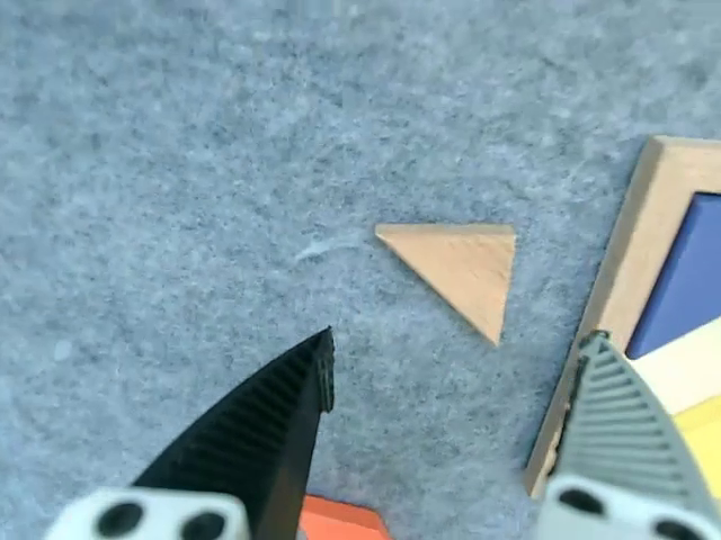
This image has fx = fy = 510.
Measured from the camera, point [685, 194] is 116mm away.
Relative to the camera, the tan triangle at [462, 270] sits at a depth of 128mm.
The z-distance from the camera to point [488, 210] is 130mm.
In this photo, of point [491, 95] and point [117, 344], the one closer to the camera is point [491, 95].
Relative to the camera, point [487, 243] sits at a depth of 124mm.
